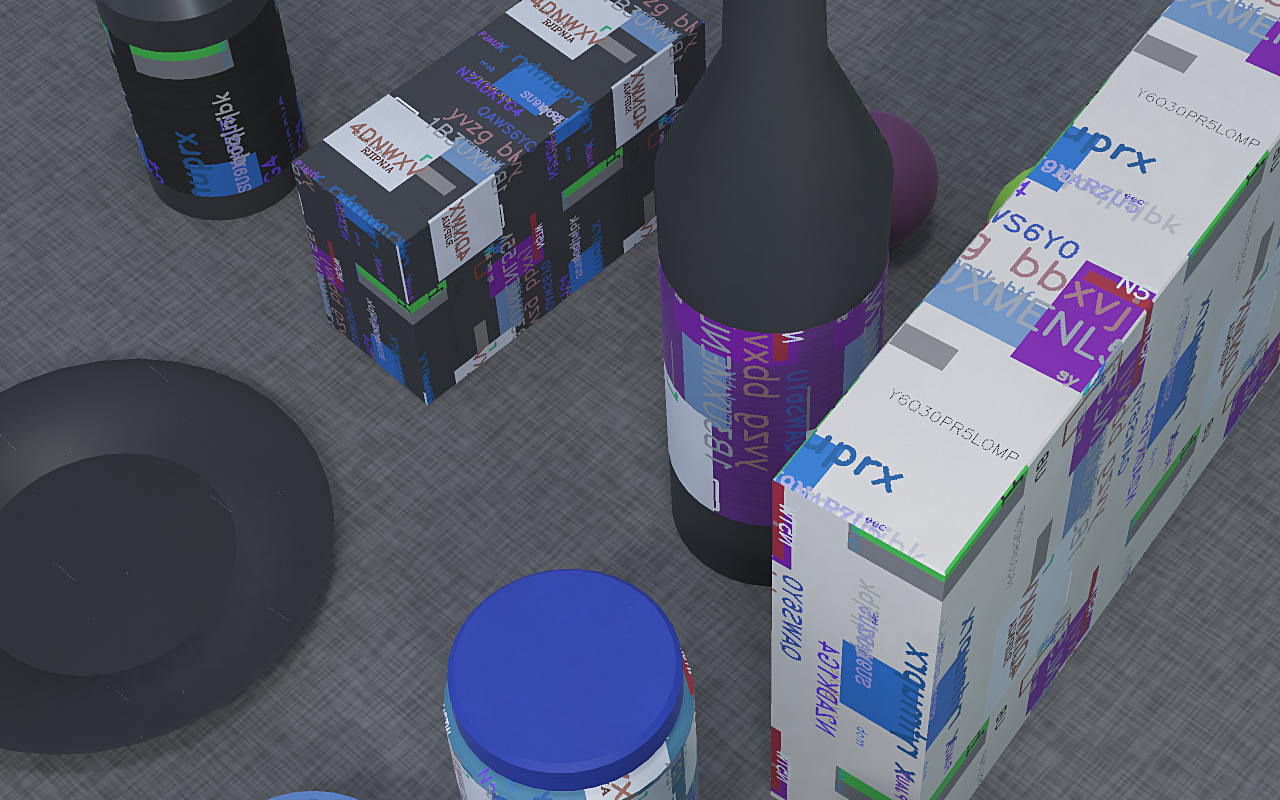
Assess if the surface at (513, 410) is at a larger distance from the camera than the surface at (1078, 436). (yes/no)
yes
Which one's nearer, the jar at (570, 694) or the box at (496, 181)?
the jar
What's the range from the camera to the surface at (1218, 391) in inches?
33.5in
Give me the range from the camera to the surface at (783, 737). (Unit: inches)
30.9in
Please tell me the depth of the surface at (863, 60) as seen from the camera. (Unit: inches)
40.9in
